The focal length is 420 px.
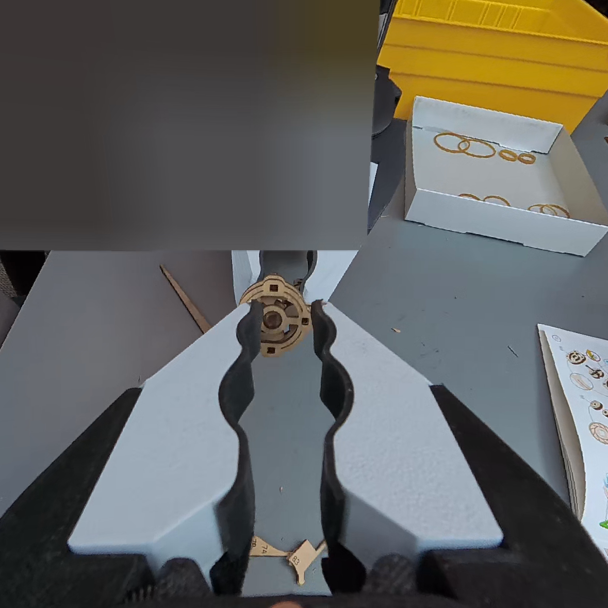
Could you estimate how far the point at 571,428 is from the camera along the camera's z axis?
0.853ft

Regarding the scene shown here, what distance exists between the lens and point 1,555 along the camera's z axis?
57mm

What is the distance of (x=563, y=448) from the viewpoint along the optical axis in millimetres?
253

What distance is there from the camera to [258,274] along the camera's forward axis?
19.4 cm

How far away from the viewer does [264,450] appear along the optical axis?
0.752ft

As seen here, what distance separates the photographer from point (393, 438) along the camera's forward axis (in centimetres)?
8.0

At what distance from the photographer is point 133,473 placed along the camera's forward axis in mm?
71

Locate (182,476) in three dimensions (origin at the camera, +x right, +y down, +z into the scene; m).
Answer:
(-0.022, 0.031, 0.070)

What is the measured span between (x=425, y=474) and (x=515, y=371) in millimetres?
254

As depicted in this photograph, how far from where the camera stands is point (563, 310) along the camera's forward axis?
13.37 inches

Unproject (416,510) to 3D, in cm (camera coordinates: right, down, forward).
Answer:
(1.8, 3.4, 6.6)

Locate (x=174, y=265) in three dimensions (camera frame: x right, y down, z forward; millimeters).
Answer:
(-99, -26, 316)

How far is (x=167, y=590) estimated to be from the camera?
5.3 cm
